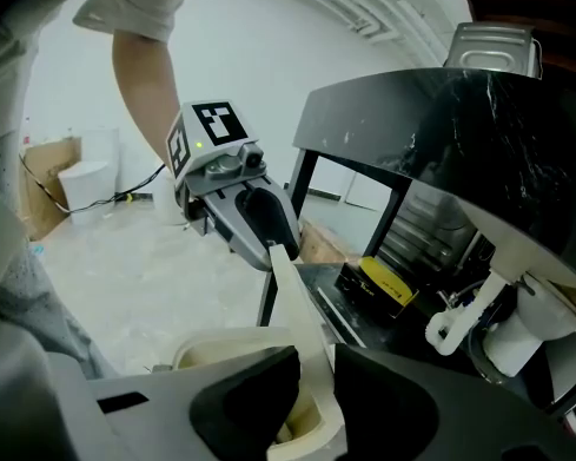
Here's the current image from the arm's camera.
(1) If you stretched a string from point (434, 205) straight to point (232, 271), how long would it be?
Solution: around 1.145 m
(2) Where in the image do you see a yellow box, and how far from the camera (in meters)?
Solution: (389, 285), 0.510 m
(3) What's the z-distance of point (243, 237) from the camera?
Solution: around 0.170 m
